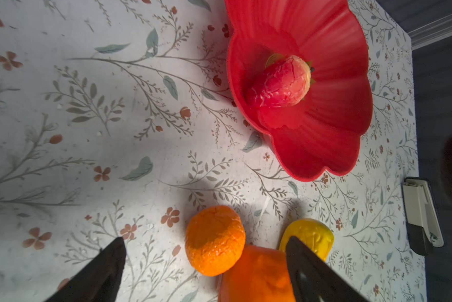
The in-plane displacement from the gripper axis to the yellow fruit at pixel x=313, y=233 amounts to 123 mm to the right and 80 mm down.
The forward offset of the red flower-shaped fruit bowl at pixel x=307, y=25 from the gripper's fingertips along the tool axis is 230 mm.
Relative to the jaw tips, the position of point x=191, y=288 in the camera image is lower.
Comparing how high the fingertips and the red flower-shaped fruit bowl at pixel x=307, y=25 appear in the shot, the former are lower.
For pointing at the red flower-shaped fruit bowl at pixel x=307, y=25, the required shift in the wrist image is up.
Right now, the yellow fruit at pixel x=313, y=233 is 163 mm from the gripper tips.
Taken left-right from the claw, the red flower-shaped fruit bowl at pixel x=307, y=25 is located 149 mm to the right.
